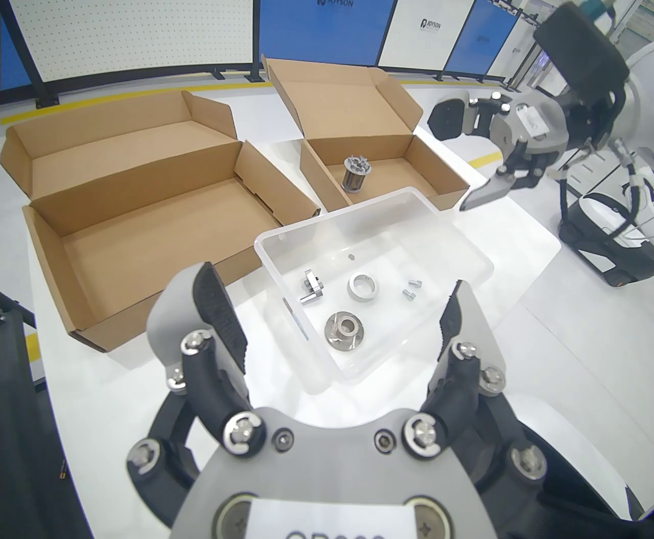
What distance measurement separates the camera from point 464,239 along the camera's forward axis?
0.379 m

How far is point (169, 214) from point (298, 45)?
7.728ft

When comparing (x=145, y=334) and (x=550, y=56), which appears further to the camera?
(x=145, y=334)

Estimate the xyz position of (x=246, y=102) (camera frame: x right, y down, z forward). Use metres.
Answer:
(-0.539, -1.143, 1.617)

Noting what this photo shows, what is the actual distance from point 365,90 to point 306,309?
62.2cm

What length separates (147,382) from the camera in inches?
10.81

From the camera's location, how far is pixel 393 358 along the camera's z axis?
1.157ft

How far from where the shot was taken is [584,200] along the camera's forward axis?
1622 millimetres

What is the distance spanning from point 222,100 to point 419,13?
7.878 feet

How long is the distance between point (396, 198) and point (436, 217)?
7.3 centimetres

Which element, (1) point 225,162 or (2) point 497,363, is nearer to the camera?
(2) point 497,363

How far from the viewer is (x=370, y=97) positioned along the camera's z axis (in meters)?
0.629

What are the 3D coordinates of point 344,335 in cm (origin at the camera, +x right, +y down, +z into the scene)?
(2.6, 8.9, 33.7)

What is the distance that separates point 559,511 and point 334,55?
3120mm

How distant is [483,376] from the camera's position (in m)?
0.083

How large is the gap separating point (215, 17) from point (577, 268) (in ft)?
9.582

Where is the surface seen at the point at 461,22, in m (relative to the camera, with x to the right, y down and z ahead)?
(1.639, -3.005, 2.684)

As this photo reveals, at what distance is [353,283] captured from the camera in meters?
0.410

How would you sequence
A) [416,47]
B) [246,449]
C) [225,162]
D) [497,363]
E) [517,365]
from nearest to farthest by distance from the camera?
1. [246,449]
2. [497,363]
3. [225,162]
4. [517,365]
5. [416,47]

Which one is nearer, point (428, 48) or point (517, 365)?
point (517, 365)

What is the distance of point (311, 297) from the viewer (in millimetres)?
367

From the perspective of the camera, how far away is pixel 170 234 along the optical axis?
384 millimetres

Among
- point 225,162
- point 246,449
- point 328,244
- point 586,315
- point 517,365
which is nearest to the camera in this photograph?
point 246,449
